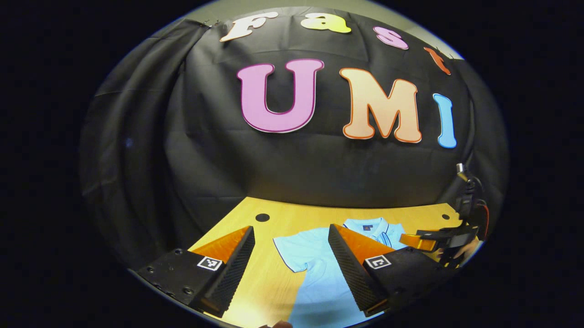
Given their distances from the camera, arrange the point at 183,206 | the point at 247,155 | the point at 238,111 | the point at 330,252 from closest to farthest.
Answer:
1. the point at 330,252
2. the point at 238,111
3. the point at 247,155
4. the point at 183,206

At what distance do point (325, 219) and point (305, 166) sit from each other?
0.749 ft

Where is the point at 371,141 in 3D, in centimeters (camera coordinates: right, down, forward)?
(26.1, -9.3, 42.4)

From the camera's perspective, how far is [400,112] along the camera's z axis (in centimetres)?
36.7

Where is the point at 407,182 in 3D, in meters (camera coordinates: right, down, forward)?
(0.451, 0.072, 0.435)

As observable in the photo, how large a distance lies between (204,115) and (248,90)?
0.224 meters

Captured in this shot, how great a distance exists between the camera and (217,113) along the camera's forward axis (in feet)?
1.572

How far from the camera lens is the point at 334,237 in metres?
0.126

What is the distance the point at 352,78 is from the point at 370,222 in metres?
0.564

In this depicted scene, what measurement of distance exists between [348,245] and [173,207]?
818mm

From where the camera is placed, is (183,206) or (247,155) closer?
(247,155)

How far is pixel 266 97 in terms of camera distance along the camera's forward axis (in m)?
0.435

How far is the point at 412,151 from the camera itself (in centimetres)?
39.6

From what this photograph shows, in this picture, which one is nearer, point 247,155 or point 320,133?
point 320,133

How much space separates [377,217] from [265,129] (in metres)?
0.555

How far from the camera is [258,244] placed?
348 mm

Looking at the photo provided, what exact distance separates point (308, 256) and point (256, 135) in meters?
0.458

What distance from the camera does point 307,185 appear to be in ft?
1.745

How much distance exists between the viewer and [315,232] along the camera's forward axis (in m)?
0.405

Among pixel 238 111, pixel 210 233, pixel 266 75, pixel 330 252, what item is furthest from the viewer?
pixel 238 111

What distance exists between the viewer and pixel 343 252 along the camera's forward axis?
9.2 centimetres

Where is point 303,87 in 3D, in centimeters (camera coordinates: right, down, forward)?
(3.6, -28.0, 39.6)

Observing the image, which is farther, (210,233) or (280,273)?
(210,233)
